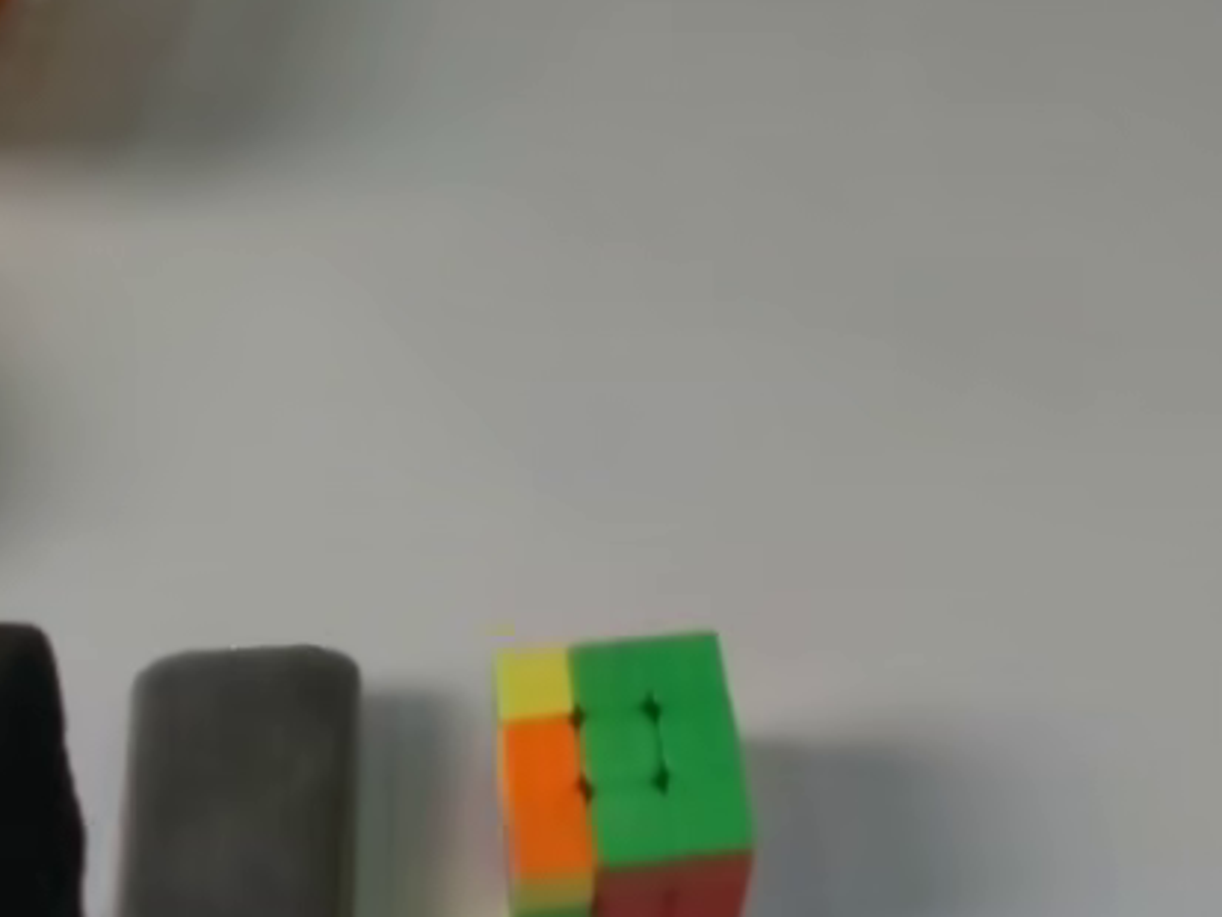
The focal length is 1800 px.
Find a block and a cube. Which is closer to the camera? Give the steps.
Block: at (241, 773), depth ≈ 41.1 cm
Cube: at (619, 773), depth ≈ 37.2 cm
Compare the depths: 37.2 < 41.1
Closer to the camera: cube
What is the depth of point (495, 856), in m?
0.43
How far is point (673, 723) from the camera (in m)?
0.38
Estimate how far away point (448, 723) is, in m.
0.46
